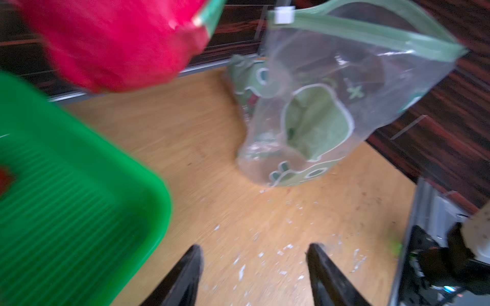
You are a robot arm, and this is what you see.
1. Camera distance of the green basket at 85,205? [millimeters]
268
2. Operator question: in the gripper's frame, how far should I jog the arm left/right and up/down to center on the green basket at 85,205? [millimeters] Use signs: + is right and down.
(-259, 99)
